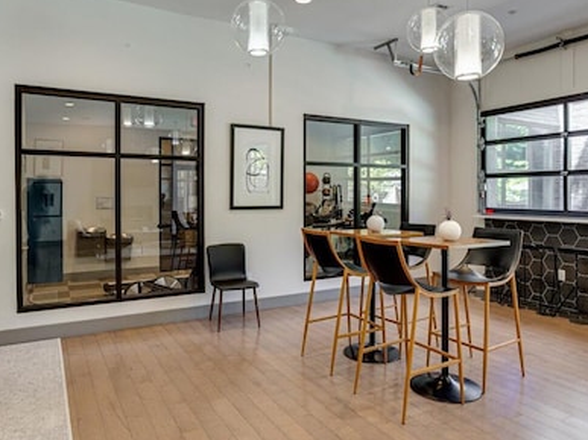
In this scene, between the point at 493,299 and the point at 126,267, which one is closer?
the point at 126,267

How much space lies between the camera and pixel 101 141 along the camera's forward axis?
15.5 ft

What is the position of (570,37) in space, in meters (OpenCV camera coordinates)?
(3.42, -2.27, 5.45)

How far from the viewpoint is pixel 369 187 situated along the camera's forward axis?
6599mm

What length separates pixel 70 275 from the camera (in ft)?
15.6

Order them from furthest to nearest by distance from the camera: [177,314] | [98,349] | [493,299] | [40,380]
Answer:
1. [493,299]
2. [177,314]
3. [98,349]
4. [40,380]

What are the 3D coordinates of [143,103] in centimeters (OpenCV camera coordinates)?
(-162, -127, 488)

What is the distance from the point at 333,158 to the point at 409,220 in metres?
1.61

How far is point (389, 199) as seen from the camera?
681 cm

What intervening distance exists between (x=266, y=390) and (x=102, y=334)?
2177mm

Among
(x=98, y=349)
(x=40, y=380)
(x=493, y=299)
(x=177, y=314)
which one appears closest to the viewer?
(x=40, y=380)

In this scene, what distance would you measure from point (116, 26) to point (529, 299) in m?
5.94

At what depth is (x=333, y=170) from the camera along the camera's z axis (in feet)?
20.5

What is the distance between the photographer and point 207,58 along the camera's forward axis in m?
5.20

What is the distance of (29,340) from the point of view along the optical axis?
4459 millimetres

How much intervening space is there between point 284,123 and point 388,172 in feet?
6.23

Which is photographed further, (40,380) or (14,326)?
(14,326)

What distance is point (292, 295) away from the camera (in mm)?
5895

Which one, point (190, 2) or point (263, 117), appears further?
point (263, 117)

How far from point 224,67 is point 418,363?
3818mm

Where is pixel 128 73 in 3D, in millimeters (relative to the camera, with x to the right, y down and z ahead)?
(-1763, -1573, 4799)

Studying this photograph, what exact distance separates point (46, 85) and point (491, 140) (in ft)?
18.8

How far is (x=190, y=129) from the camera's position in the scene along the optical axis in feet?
17.0
